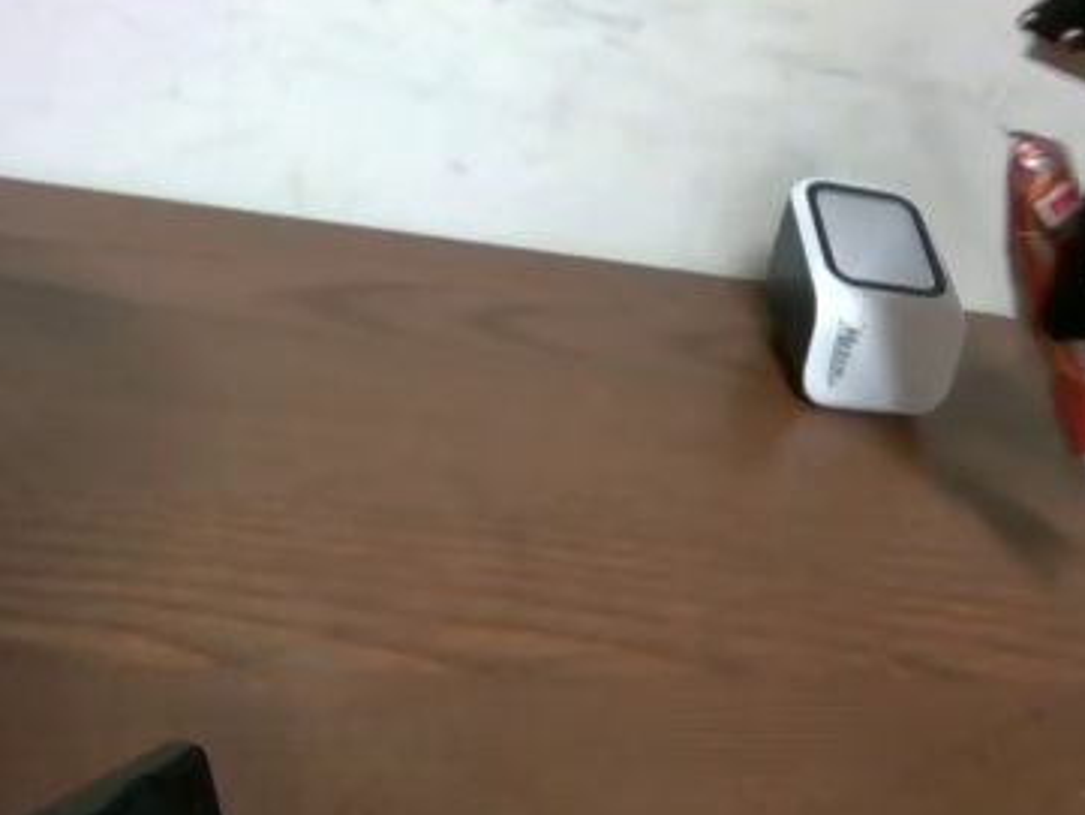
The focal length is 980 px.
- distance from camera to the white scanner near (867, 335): 48.9 centimeters
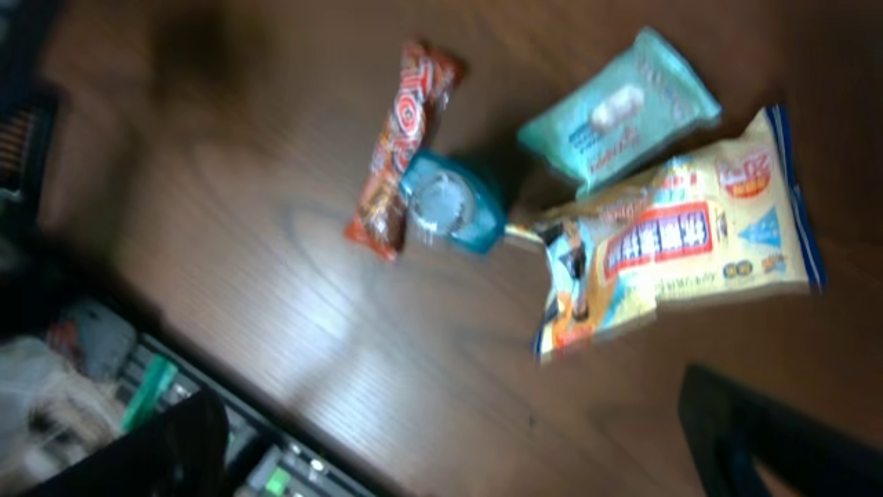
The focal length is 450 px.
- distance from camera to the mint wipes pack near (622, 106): 32.7 centimeters
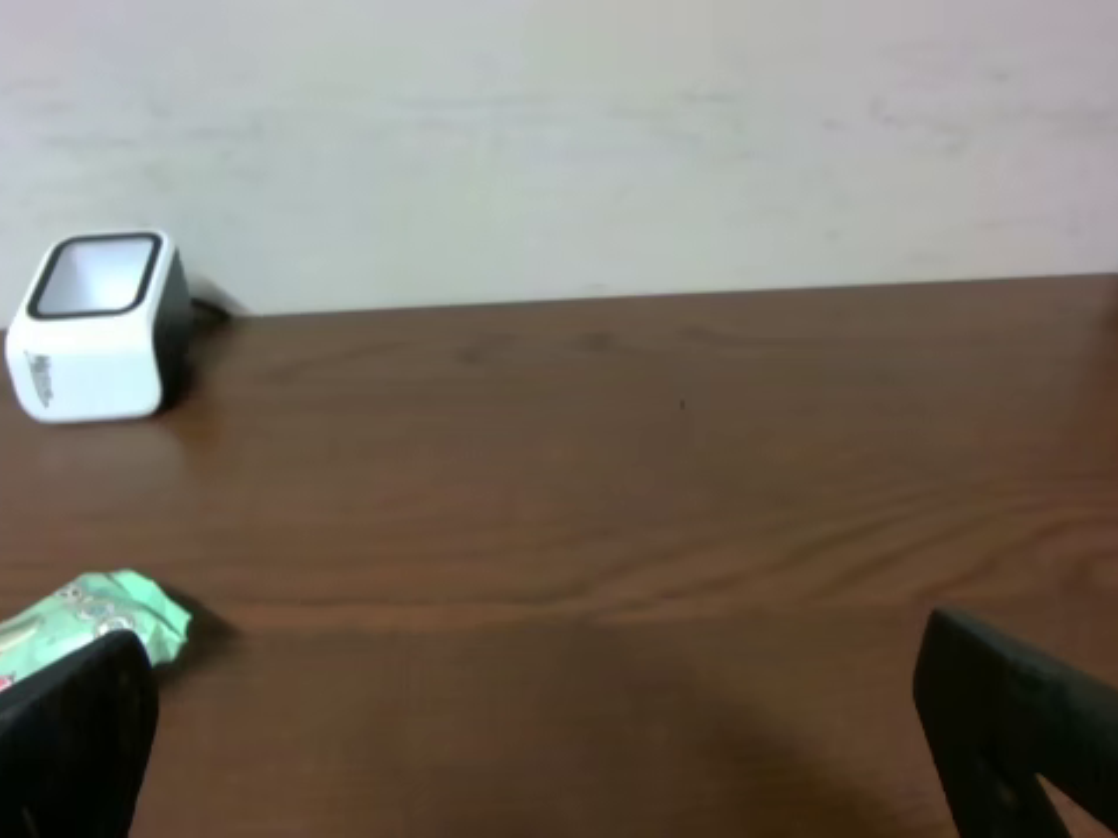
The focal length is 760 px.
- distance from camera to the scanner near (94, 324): 43.7 centimeters
